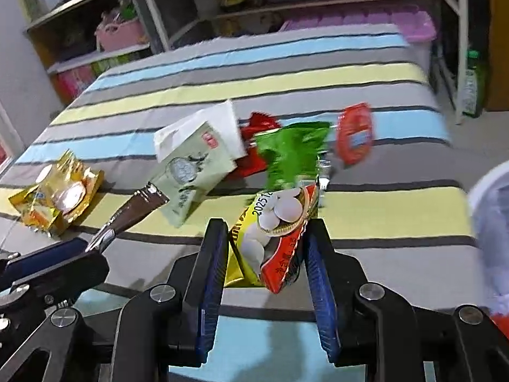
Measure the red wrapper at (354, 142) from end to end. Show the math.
Physical span: about 4.7 cm
Edges: (354, 105), (354, 164)
Apparent span = 164 - 105 = 59 px
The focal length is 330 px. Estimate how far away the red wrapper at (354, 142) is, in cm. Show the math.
Depth = focal length * physical span / apparent span = 330 * 4.7 / 59 = 26.3 cm
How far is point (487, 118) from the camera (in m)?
0.992
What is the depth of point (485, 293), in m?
0.151
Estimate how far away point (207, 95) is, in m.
0.426
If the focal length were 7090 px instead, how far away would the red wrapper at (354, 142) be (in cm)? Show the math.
Depth = focal length * physical span / apparent span = 7090 * 4.7 / 59 = 564.8 cm
